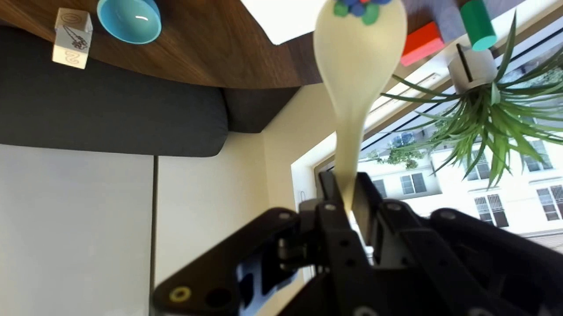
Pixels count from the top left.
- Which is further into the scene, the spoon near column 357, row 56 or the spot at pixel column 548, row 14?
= spot at pixel column 548, row 14
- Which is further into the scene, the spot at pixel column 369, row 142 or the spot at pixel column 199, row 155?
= spot at pixel column 199, row 155
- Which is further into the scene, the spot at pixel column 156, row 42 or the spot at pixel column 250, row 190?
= spot at pixel column 250, row 190
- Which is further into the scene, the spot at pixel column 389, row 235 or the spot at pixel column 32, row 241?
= spot at pixel column 32, row 241
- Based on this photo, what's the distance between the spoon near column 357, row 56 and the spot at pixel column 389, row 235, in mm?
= 81
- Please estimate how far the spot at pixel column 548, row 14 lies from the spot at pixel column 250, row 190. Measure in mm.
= 1357
